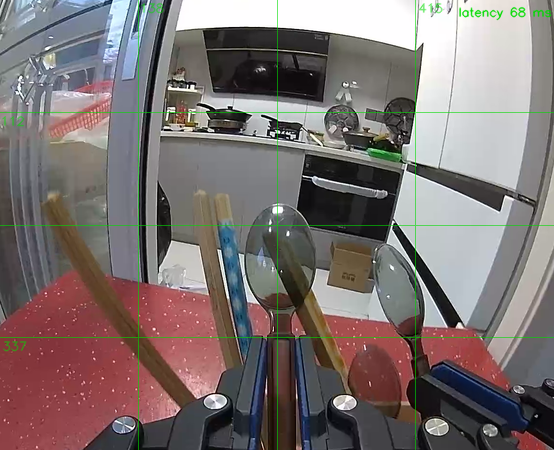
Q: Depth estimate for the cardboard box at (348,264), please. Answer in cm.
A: 167.7
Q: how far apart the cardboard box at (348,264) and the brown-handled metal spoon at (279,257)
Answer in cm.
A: 162.0
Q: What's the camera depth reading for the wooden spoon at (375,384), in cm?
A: 12.6
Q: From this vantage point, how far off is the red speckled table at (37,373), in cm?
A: 22.6
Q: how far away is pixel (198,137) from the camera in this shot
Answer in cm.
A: 186.6
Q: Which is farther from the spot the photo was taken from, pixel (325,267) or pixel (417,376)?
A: pixel (325,267)
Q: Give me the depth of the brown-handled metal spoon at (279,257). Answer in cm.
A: 12.5
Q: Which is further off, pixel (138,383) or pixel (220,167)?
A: pixel (220,167)
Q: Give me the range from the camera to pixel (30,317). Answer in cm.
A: 31.1
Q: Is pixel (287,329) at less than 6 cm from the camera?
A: Nope.
